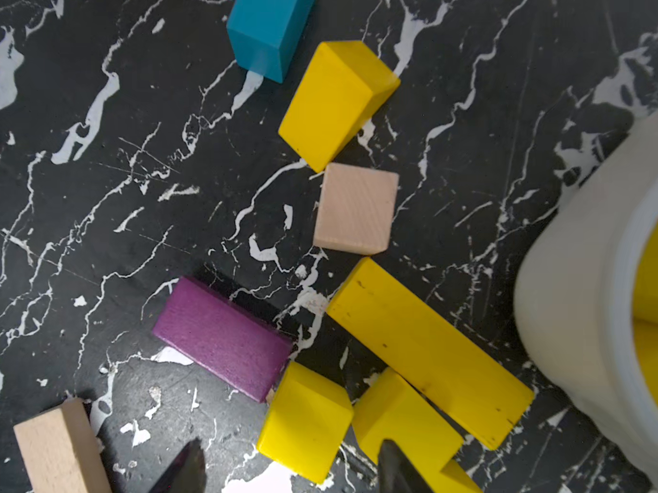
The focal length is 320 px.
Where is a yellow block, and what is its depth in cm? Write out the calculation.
Position in the image: (349, 82)
Endpoints: (304, 75), (361, 126)
Size in the image = √((361 − 304)² + (126 − 75)²) = 76 px
Physical size ≈ 3.1 cm
Distance from the camera = focal length × physical size / size in the image = 320 × 3.1 / 76 = 13.1 cm
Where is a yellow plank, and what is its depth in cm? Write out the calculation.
Position in the image: (311, 412)
Endpoints: (270, 406), (342, 439)
Size in the image = √((342 − 270)² + (439 − 406)²) = 79 px
Physical size ≈ 3.1 cm
Distance from the camera = focal length × physical size / size in the image = 320 × 3.1 / 79 = 12.6 cm
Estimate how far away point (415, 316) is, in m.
0.139
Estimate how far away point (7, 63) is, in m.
0.163
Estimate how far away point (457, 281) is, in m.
0.154
